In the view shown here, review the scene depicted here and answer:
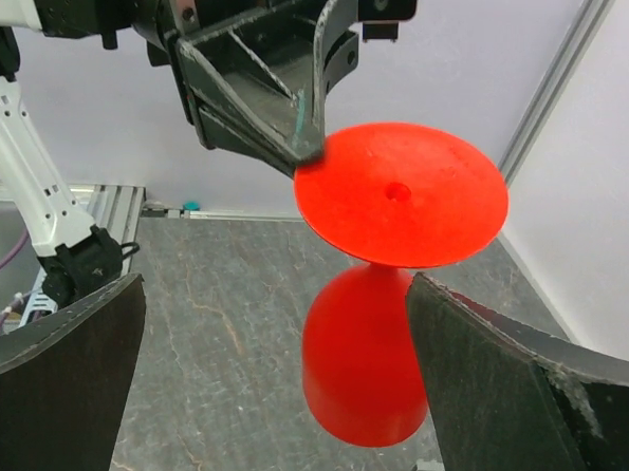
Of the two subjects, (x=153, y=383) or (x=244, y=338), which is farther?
(x=244, y=338)

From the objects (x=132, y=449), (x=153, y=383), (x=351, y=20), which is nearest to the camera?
(x=351, y=20)

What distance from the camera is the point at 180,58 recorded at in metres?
0.20

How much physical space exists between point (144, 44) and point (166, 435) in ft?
1.85

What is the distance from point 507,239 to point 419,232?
2.911 feet

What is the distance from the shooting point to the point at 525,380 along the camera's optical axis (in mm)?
80

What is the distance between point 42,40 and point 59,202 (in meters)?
0.33

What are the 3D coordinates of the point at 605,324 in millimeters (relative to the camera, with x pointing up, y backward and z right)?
(-140, -751, 455)

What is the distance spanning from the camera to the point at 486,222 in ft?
0.50

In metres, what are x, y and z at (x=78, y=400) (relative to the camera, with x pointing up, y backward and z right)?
(-0.036, -0.095, -0.051)

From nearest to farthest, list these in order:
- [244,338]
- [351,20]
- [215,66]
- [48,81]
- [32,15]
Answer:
[215,66], [351,20], [32,15], [244,338], [48,81]

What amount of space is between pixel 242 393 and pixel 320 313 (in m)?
0.40

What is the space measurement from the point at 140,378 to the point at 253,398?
0.15m

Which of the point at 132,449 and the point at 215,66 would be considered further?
the point at 132,449

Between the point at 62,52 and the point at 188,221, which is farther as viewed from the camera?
the point at 188,221

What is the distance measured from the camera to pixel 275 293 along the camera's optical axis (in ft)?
2.36

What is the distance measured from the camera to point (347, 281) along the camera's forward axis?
22.5 centimetres

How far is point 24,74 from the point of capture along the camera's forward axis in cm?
68.4

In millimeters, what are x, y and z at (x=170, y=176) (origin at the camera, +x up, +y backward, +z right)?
(112, -852, -275)

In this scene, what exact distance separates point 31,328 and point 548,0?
2.892 ft

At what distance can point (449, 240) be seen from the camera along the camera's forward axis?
14.9cm

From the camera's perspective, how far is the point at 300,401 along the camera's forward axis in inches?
23.16

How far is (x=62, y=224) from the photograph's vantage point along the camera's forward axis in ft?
1.63
